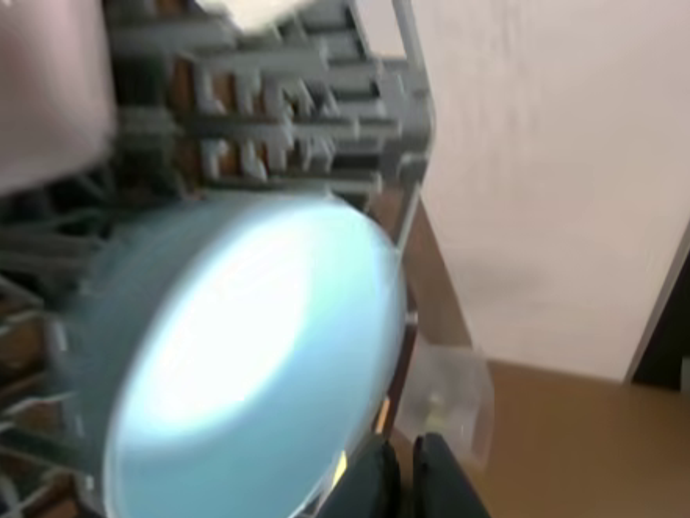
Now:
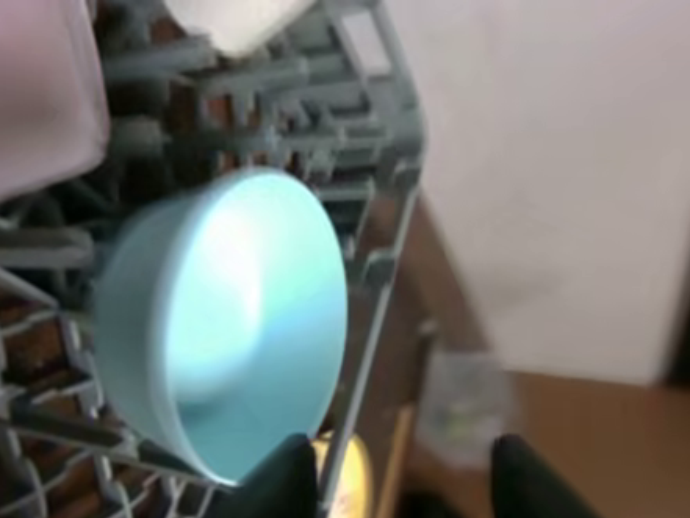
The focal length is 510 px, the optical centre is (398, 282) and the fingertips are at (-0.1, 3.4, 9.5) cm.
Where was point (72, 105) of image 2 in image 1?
[78, 99]
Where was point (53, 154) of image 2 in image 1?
[57, 151]
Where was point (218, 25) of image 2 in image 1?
[237, 4]
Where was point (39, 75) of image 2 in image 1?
[45, 62]
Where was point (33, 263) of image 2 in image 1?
[16, 263]
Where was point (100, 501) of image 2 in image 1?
[79, 511]
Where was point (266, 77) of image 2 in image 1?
[279, 59]
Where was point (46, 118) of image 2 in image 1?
[49, 112]
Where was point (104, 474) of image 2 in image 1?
[84, 485]
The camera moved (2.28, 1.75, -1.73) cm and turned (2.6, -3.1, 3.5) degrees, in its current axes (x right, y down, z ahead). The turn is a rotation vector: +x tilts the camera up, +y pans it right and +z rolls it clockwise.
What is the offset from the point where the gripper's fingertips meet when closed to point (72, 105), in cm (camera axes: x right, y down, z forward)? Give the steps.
Same point in image 1: (78, 99)
Lens distortion: small
With the camera's turn undone = (78, 99) rotated by (-2.6, 3.1, -3.5) degrees = (110, 148)
Shift in y = 148 - 105 = 43 px
Pixels from centre = 148 - 282 = -134 px
Depth = (focal length * move down - pixels from centre * move ahead) / shift = (510 * 1.75 - (-134) * (-1.73)) / 43 = (892.5 - 231.82) / 43 = 660.68 / 43 = 15.4 cm
Right of the camera ~ -10.0 cm
Down from the camera ~ -5.4 cm
Offset = (right, down, depth) - fingertips = (-10.0, -5.4, 15.4) - (-0.1, 3.4, 9.5) = (-9.9, -8.8, 5.9) cm
Is that point where the fingertips would close? no
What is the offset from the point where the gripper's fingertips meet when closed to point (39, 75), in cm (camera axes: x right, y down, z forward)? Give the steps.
Same point in image 1: (45, 62)
Lens distortion: small
With the camera's turn undone = (45, 62) rotated by (-2.6, 3.1, -3.5) degrees = (79, 116)
Shift in y = 116 - 75 = 41 px
Pixels from centre = 116 - 282 = -166 px
Depth = (focal length * move down - pixels from centre * move ahead) / shift = (510 * 1.75 - (-166) * (-1.73)) / 41 = (892.5 - 287.18) / 41 = 605.32 / 41 = 14.8 cm
Right of the camera ~ -10.6 cm
Down from the camera ~ -6.1 cm
Offset = (right, down, depth) - fingertips = (-10.6, -6.1, 14.8) - (-0.1, 3.4, 9.5) = (-10.5, -9.5, 5.3) cm
Is that point where the fingertips would close? no
